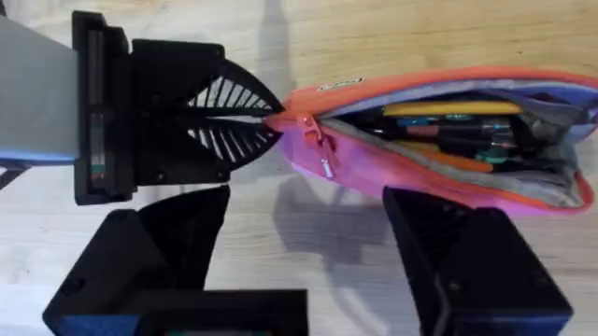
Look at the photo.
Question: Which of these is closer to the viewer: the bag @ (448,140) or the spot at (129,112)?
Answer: spot at (129,112)

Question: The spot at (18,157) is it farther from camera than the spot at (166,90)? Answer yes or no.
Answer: No

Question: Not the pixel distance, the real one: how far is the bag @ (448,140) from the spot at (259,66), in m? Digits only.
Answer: 0.192

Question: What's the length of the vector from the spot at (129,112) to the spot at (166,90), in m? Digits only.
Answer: 0.028

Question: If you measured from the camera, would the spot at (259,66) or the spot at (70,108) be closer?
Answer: spot at (70,108)

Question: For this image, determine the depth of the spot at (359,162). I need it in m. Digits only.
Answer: 0.236

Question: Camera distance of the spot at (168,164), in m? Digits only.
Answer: 0.198

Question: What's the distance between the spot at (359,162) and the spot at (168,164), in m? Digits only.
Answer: 0.123

